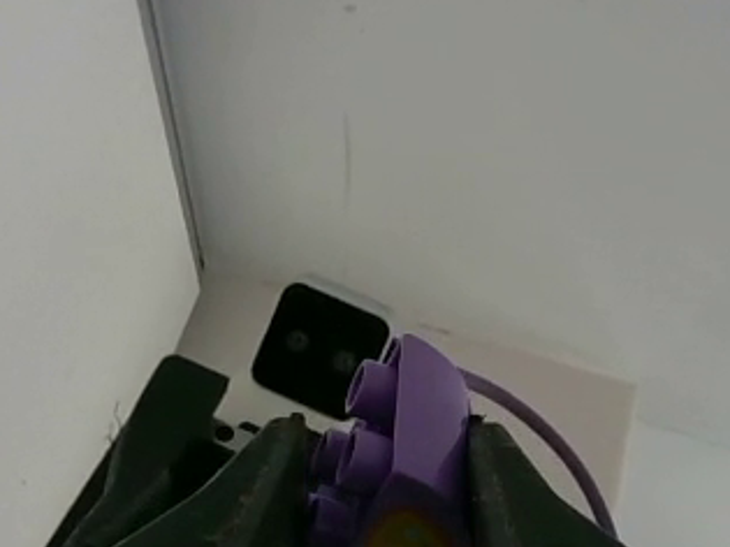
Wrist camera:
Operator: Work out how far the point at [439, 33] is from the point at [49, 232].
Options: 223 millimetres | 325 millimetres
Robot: 325 millimetres
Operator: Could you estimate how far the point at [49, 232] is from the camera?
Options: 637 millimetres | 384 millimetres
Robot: 637 millimetres
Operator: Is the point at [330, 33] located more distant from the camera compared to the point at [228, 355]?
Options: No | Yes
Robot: No
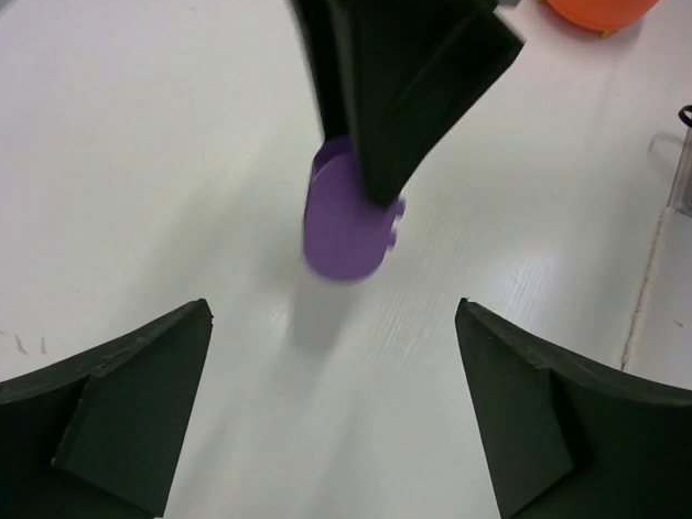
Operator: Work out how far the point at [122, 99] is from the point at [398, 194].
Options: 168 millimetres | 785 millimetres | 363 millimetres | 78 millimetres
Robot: 363 millimetres
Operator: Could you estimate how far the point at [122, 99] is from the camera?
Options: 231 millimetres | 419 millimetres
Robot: 419 millimetres
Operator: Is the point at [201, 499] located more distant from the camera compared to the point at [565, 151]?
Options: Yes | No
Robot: No
